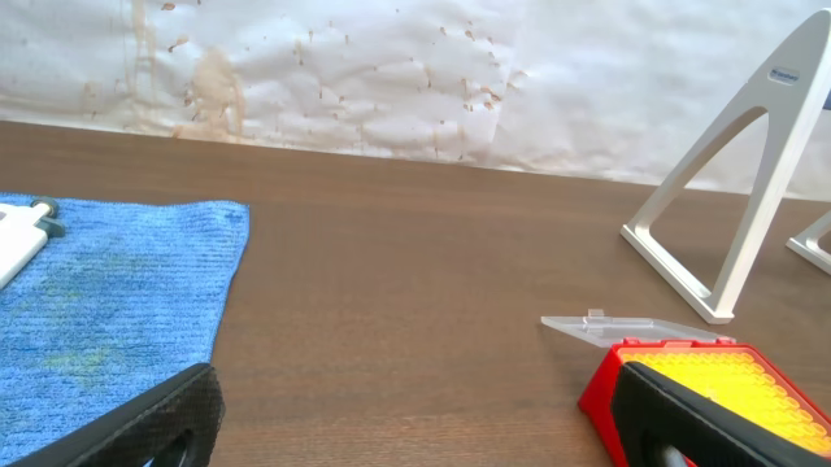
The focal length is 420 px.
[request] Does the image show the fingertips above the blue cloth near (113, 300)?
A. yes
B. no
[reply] B
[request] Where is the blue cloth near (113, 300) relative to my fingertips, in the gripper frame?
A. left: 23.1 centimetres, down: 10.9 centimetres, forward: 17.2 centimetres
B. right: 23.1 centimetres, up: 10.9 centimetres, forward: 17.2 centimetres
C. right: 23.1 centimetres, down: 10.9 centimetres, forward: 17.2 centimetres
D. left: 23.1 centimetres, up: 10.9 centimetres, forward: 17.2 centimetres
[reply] A
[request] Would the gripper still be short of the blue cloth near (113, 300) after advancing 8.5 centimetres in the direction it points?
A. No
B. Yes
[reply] B
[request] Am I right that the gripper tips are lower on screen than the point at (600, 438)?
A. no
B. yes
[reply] A
